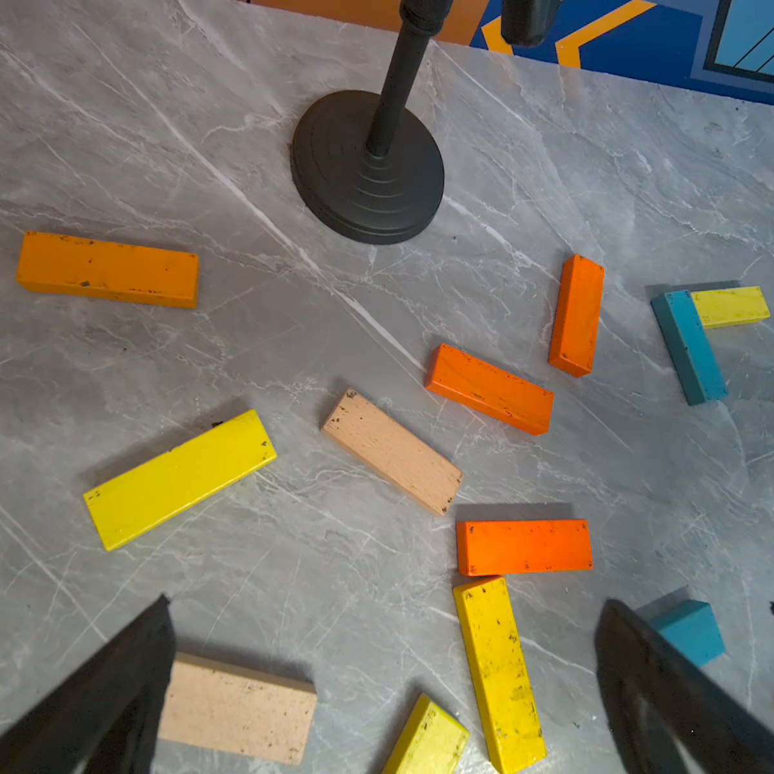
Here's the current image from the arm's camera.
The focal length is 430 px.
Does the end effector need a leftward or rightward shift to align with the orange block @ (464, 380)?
right
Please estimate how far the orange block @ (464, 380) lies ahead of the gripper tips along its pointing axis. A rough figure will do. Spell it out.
eight inches
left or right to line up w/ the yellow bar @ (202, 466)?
left
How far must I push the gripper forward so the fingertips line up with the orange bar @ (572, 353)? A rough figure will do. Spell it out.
nine inches
